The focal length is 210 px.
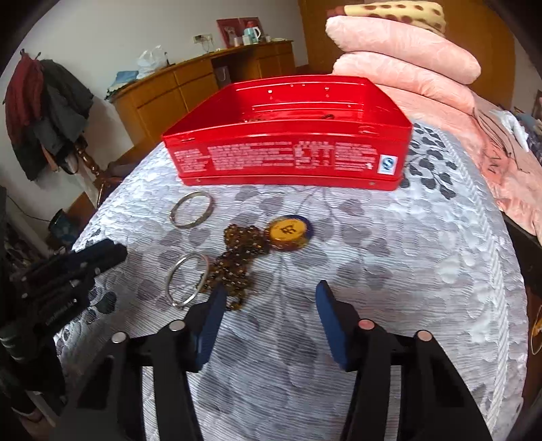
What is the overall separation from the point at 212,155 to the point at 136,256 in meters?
0.127

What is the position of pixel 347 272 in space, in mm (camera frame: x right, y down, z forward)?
(53, 28, 136)

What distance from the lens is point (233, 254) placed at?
149 millimetres

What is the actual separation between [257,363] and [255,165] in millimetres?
163

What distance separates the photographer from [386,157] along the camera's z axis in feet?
0.492

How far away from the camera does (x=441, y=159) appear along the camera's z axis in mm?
196

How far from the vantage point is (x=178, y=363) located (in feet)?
0.179

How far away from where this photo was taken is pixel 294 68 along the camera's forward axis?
2.158m

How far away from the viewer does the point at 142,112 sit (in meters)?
1.079

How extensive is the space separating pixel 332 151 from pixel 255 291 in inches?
4.95

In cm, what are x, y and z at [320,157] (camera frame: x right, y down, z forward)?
(4.3, -6.3, 16.7)

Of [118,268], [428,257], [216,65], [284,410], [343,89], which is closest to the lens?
[284,410]

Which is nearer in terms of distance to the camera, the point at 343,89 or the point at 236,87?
the point at 343,89

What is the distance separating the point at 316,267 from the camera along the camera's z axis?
143 mm

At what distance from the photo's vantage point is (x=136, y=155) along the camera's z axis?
152.8 centimetres

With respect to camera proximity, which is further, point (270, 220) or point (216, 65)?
point (216, 65)

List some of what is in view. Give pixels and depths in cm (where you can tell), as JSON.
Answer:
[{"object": "brown bead necklace", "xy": [237, 261]}, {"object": "bed", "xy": [390, 271], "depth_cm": 12.9}, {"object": "red tin", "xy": [288, 149], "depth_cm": 16.8}, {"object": "yellow pendant", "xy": [290, 233], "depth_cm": 15.6}]

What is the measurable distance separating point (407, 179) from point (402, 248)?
93mm
